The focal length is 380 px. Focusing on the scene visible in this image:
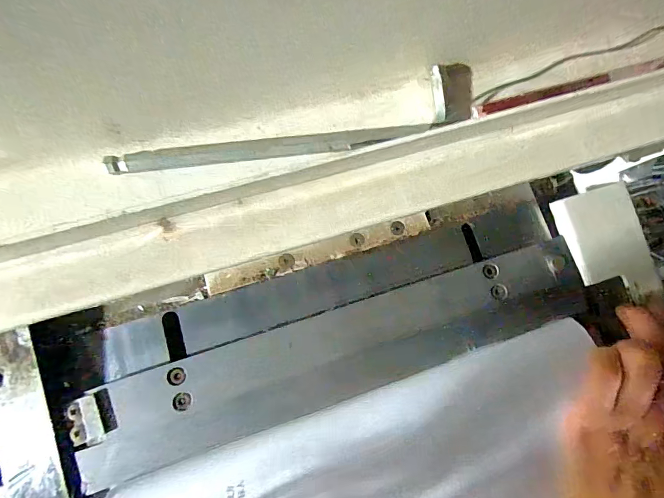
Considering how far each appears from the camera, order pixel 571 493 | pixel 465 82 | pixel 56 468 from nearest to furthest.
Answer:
pixel 465 82
pixel 571 493
pixel 56 468

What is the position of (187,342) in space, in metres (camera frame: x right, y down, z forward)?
(-0.090, 0.059, 0.252)

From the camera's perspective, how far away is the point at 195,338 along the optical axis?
9.95 inches

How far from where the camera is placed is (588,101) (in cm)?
14.7

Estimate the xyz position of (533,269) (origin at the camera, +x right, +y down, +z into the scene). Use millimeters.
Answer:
(141, 14, 249)

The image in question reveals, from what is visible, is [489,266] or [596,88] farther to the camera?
[489,266]

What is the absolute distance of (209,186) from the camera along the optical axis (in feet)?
0.468

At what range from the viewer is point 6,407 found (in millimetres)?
230

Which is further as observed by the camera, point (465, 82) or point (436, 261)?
point (436, 261)

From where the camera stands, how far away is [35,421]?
23.2 cm

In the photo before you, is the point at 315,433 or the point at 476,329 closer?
the point at 315,433

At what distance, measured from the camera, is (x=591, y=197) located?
25.2 cm

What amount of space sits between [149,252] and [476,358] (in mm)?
188

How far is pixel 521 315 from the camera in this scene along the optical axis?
0.796ft

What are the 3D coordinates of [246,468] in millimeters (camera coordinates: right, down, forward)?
(-46, 120, 213)

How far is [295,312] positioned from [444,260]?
0.351 ft

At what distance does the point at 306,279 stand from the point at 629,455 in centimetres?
21.3

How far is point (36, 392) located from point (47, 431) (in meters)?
0.023

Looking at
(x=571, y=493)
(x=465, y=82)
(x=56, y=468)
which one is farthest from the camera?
(x=56, y=468)

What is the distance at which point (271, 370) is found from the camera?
23.8 cm

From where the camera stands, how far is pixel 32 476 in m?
0.228

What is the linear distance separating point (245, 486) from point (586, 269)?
10.09 inches

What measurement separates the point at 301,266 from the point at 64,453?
16.6 cm
